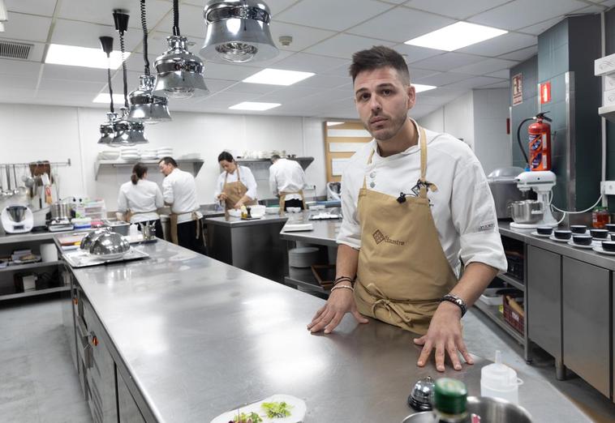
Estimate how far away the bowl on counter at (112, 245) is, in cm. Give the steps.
Edge pixels: (89, 247), (130, 247)
Physical size: about 27.3 cm
Size in the image = 130 - 89 = 41 px
Focal length: about 440 px
Depth = focal length * physical size / size in the image = 440 * 27.3 / 41 = 293.0 cm
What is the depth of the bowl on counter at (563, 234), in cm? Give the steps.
Edge pixels: (552, 234), (571, 235)
Physical size: about 12.3 cm
Size in the image = sqrt((571 - 552)^2 + (235 - 234)^2) = 19 px
Depth = focal length * physical size / size in the image = 440 * 12.3 / 19 = 284.8 cm
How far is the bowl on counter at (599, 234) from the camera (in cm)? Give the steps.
Edge pixels: (589, 233), (608, 233)
Physical size: about 12.0 cm
Size in the image = 608 - 589 = 19 px
Depth = focal length * physical size / size in the image = 440 * 12.0 / 19 = 277.9 cm
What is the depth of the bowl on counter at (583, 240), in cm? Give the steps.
Edge pixels: (571, 239), (592, 240)
Physical size: about 12.5 cm
Size in the image = sqrt((592 - 571)^2 + (240 - 239)^2) = 21 px
Depth = focal length * physical size / size in the image = 440 * 12.5 / 21 = 261.9 cm
